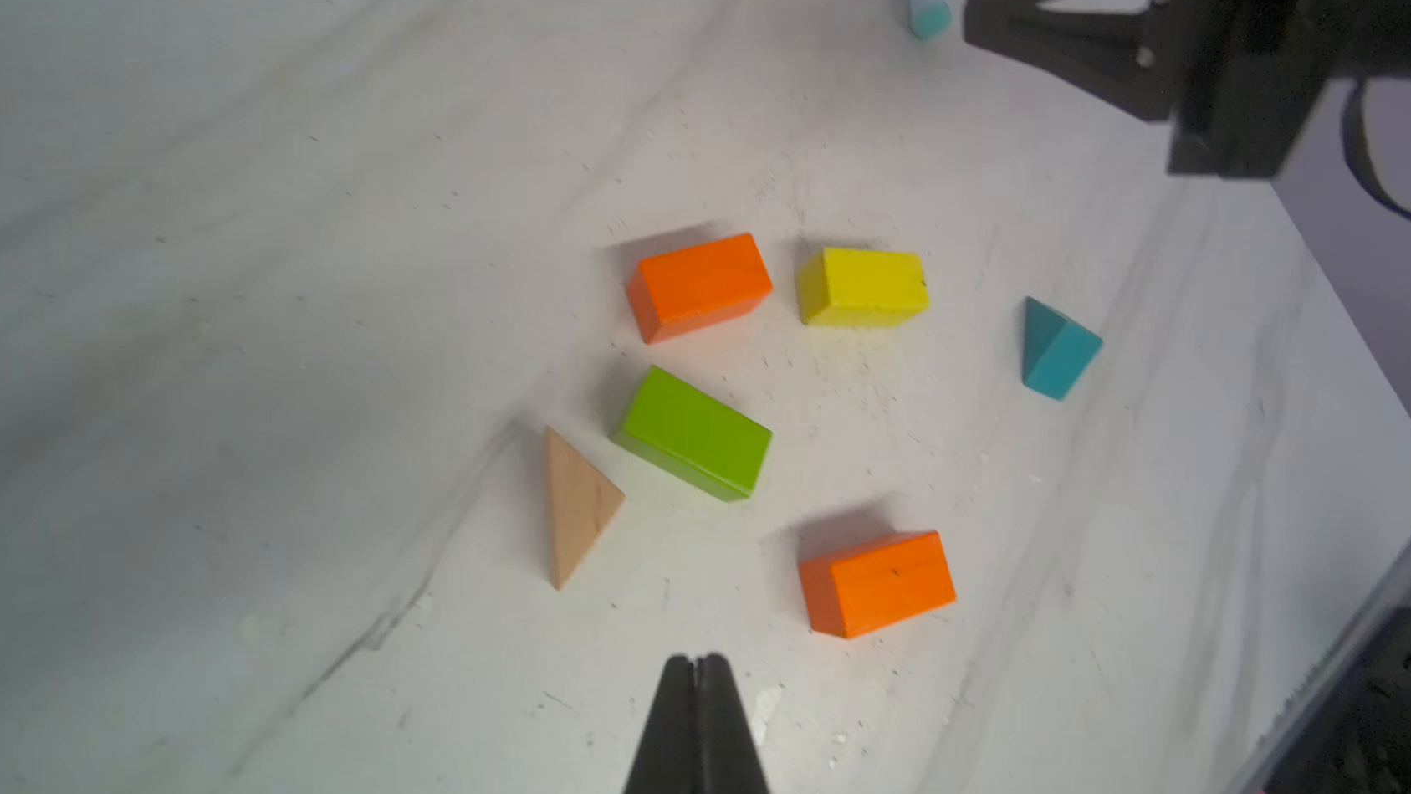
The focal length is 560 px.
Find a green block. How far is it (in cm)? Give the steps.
Position in the image: (683, 430)
Opposite edges: (632, 403), (759, 471)
Apparent size = √((759 - 632)² + (471 - 403)²) = 144 px
True size ≈ 6.0 cm
Distance = focal length · true size / apparent size = 560 · 6.0 / 144 = 23.3 cm
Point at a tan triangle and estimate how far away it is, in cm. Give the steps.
Position in the image: (583, 496)
Opposite edges: (548, 508), (619, 505)
Apparent size = √((619 - 548)² + (508 - 505)²) = 71 px
True size ≈ 2.6 cm
Distance = focal length · true size / apparent size = 560 · 2.6 / 71 = 20.5 cm
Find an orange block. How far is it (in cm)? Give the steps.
Position in the image: (694, 287)
Opposite edges: (687, 248), (710, 324)
Apparent size = √((710 - 687)² + (324 - 248)²) = 79 px
True size ≈ 3.4 cm
Distance = focal length · true size / apparent size = 560 · 3.4 / 79 = 24.1 cm
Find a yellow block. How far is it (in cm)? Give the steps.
Position in the image: (856, 287)
Opposite edges: (798, 287), (926, 287)
Apparent size = 926 - 798 = 128 px
True size ≈ 6.7 cm
Distance = focal length · true size / apparent size = 560 · 6.7 / 128 = 29.3 cm
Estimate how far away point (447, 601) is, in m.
0.217
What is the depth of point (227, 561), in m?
0.199
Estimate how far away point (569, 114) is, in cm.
28.9
